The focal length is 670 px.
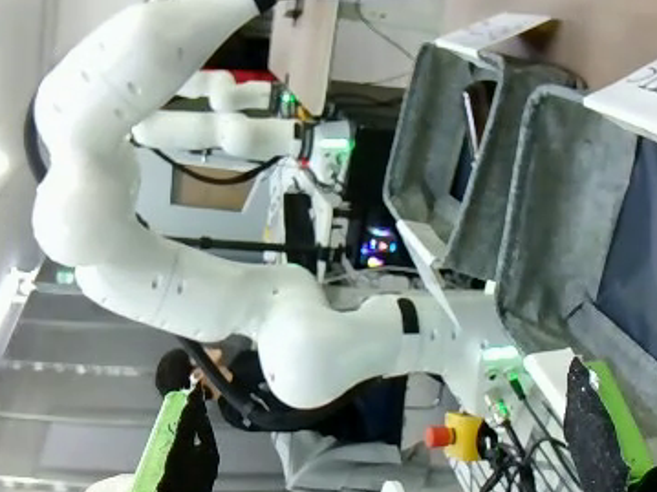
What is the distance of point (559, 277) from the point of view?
0.542 metres

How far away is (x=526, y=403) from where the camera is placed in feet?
2.656

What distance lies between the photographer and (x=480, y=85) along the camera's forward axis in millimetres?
672

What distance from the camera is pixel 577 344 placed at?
1.713 feet

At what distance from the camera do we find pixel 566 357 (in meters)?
0.494

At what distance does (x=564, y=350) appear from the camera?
0.504m
